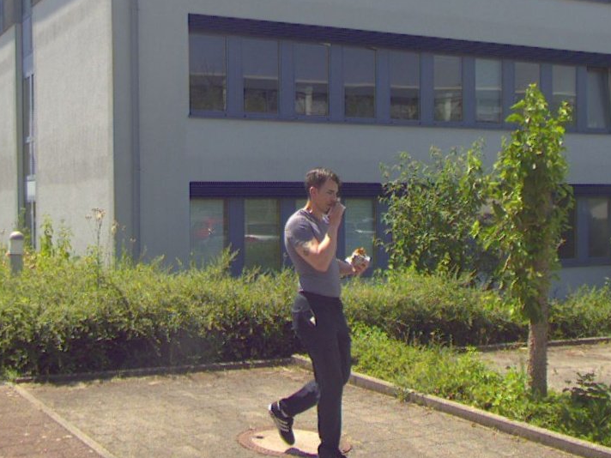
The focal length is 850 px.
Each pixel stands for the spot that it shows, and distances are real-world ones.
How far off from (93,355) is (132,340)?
434 mm

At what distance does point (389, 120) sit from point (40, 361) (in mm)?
13216

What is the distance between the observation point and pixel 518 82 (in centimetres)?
2452

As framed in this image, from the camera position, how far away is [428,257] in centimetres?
1314

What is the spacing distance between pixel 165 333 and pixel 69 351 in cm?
99

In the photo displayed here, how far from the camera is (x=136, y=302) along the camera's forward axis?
781 centimetres

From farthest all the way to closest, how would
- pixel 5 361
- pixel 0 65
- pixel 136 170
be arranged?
pixel 0 65
pixel 136 170
pixel 5 361

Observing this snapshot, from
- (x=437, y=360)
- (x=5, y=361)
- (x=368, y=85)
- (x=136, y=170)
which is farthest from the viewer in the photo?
(x=368, y=85)

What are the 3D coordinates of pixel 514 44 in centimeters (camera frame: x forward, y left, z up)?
(2117, -481, 420)

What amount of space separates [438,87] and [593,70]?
16.4 ft

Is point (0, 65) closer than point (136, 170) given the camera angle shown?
No

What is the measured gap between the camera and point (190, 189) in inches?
652

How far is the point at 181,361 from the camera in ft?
26.0

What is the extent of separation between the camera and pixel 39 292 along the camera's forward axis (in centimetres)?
761

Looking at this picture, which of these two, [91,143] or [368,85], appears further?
[368,85]

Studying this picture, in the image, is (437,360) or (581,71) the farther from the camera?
(581,71)

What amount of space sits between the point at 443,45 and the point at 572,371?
12.6 metres

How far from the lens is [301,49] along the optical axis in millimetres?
18206

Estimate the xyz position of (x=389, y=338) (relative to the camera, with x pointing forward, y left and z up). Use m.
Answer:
(8.45, -0.77, -1.02)

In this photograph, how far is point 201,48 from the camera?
55.6 ft

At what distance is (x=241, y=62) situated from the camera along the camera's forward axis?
1735 cm

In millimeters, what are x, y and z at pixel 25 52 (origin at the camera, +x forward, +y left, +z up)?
(21816, 7464, 4525)

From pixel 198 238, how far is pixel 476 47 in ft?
26.6
